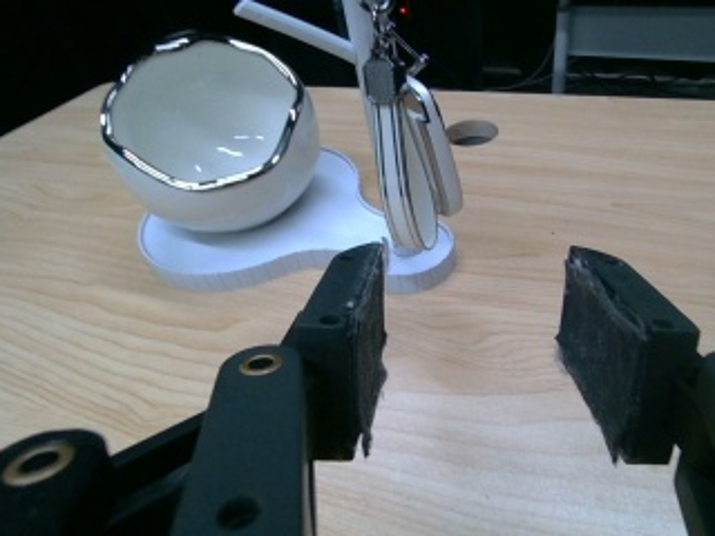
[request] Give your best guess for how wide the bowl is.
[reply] 5 inches
